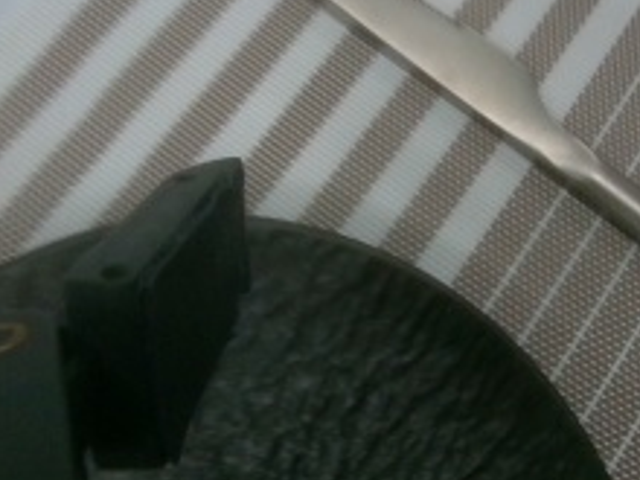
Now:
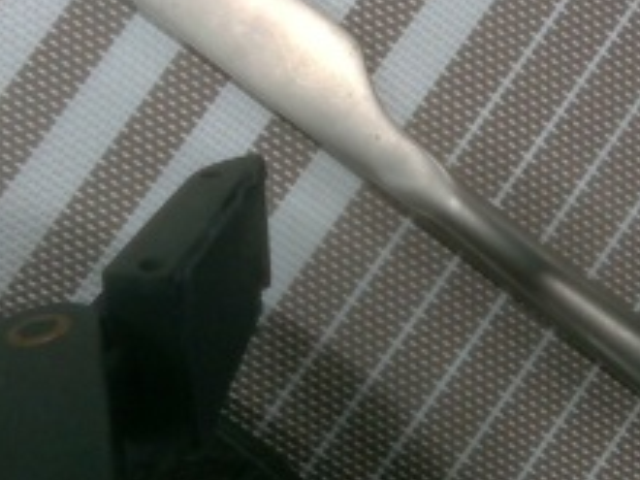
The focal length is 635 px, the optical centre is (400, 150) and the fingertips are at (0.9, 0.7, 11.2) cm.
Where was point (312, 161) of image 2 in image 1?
[496, 149]
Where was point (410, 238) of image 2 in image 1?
[566, 203]
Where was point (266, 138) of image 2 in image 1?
[465, 133]
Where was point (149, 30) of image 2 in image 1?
[386, 63]
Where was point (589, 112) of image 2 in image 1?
out of view
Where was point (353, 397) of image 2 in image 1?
[531, 319]
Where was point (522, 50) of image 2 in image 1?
[634, 78]
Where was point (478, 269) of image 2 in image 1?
[616, 224]
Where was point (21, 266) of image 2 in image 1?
[298, 217]
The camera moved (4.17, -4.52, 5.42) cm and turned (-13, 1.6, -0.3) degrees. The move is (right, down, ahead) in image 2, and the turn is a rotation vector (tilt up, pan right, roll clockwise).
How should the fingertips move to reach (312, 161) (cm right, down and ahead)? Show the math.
Same point in image 1: (496, 149)
Lens distortion: small
Corrected for the turn = (496, 149) rotated by (13, -1.6, 0.3) degrees = (481, 3)
Shift in x = 481 − 312 = 169 px
Pixels from centre = 481 − 400 = 81 px
Depth = (focal length × move right − pixels from centre × move ahead) / shift = (635 × 4.17 − 81 × 5.42) / 169 = (2647.95 − 439.02) / 169 = 2208.93 / 169 = 13.1 cm
Right of the camera = (x − centre x) × depth / focal length = (312 − 400) × 13.1 / 635 = -1.8 cm
Down from the camera = (y − centre y) × depth / focal length = (161 − 150) × 13.1 / 635 = 0.2 cm
Offset = (right, down, depth) − fingertips = (-1.8, 0.2, 13.1) − (0.9, 0.7, 11.2) = (-2.7, -0.5, 1.9) cm
Is that point where the fingertips would close? no
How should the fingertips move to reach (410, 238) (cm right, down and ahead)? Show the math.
Same point in image 1: (566, 203)
Lens distortion: small
Corrected for the turn = (566, 203) rotated by (13, -1.6, 0.3) degrees = (548, 59)
Shift in y = 59 − 238 = -179 px
Pixels from centre = 59 − 150 = -91 px
Depth = (focal length × move down − pixels from centre × move ahead) / shift = (635 × (-4.52) − (-91) × 5.42) / (-179) = (-2870.2 − (-493.22)) / (-179) = -2376.98 / (-179) = 13.3 cm
Right of the camera = (x − centre x) × depth / focal length = (410 − 400) × 13.3 / 635 = 0.2 cm
Down from the camera = (y − centre y) × depth / focal length = (238 − 150) × 13.3 / 635 = 1.8 cm
Offset = (right, down, depth) − fingertips = (0.2, 1.8, 13.3) − (0.9, 0.7, 11.2) = (-0.7, 1.1, 2.1) cm
Is that point where the fingertips would close? no
